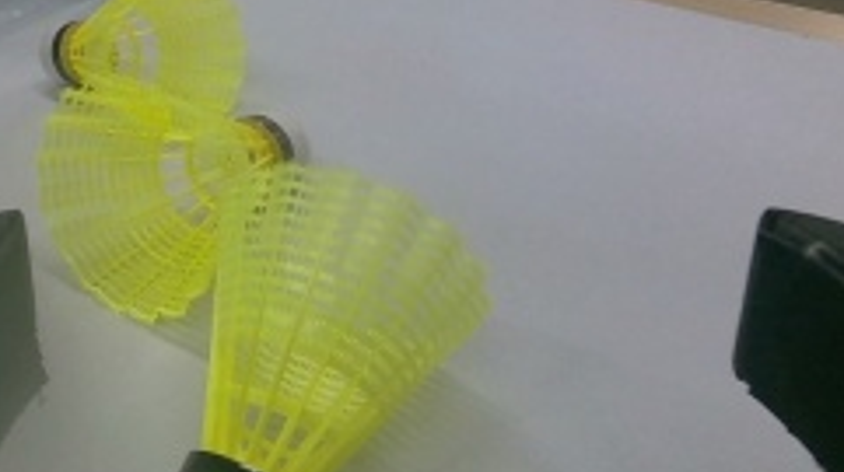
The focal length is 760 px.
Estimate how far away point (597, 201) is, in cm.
24.6
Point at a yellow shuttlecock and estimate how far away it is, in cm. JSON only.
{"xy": [162, 40], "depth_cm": 29.1}
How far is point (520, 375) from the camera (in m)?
0.188
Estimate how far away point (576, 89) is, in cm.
30.9
